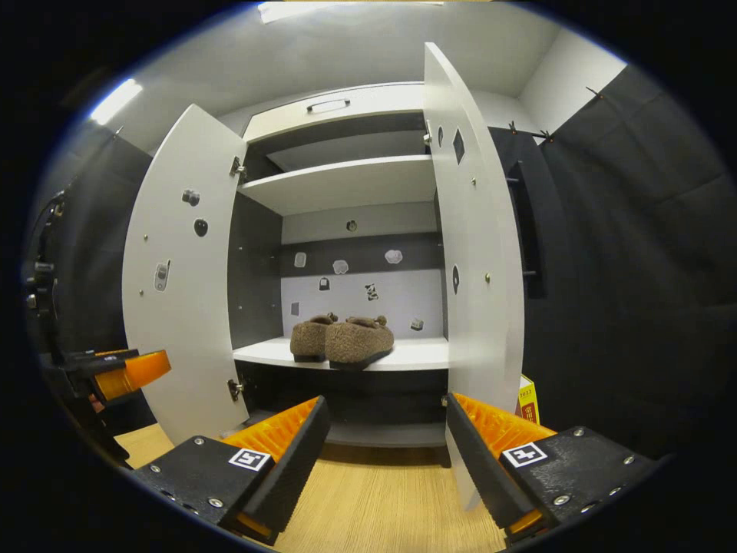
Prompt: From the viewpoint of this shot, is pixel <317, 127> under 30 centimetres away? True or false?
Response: False

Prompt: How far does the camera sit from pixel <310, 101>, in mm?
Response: 508 millimetres

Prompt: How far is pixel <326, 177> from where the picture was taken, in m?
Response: 0.532 metres

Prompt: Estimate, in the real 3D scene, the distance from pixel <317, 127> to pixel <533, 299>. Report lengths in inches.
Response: 37.3 inches

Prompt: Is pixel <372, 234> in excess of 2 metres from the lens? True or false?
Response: False

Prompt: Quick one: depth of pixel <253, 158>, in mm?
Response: 572 millimetres

